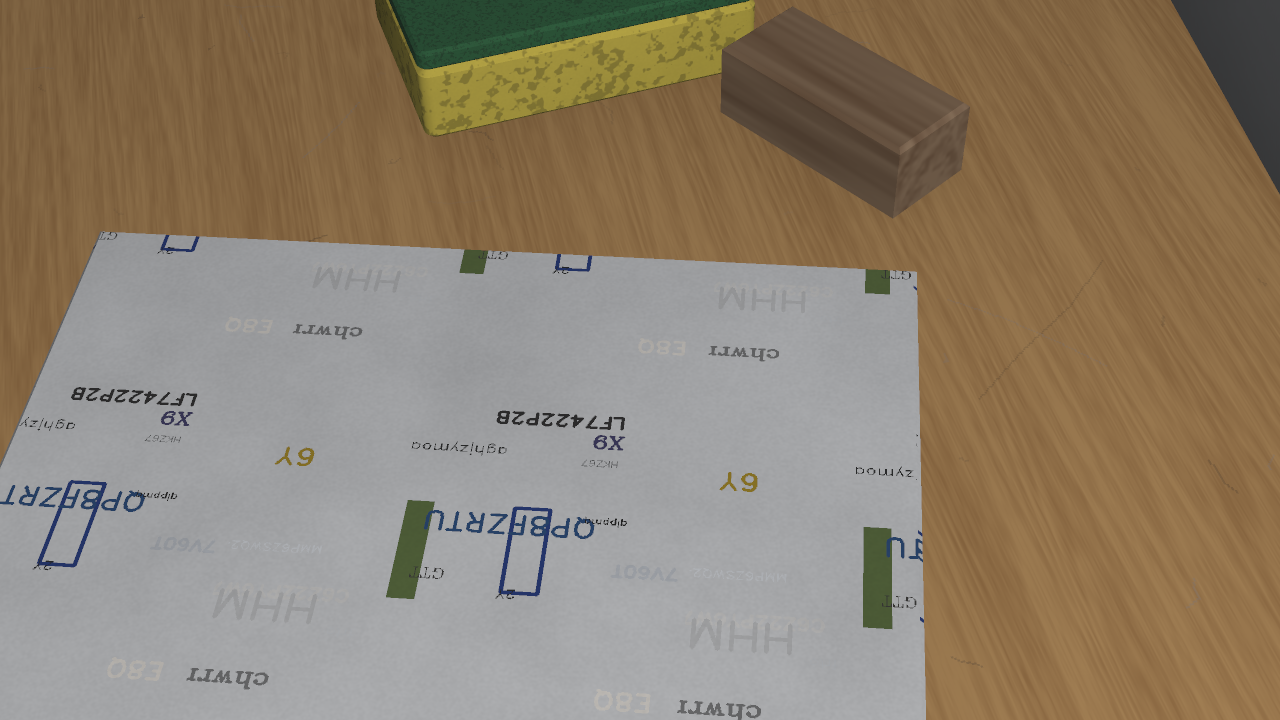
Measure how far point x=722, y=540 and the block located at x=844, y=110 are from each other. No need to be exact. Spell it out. Eighteen centimetres
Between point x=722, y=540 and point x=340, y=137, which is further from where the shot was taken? Point x=340, y=137
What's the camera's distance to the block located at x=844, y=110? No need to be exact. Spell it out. Forty-nine centimetres
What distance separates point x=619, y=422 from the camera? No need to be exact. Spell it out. Thirty-five centimetres
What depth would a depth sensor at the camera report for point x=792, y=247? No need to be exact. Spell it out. Forty-eight centimetres
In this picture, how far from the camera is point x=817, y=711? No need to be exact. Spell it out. Thirty-one centimetres
